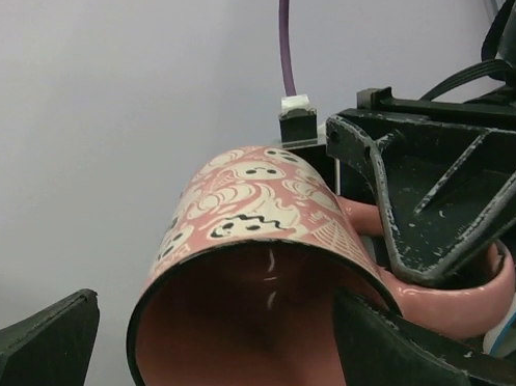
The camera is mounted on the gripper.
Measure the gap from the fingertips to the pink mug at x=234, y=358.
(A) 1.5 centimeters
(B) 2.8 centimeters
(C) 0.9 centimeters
(B) 2.8 centimeters

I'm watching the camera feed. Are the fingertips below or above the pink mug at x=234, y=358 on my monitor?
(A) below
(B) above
(B) above

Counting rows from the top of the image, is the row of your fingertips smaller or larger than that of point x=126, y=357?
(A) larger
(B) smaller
(B) smaller

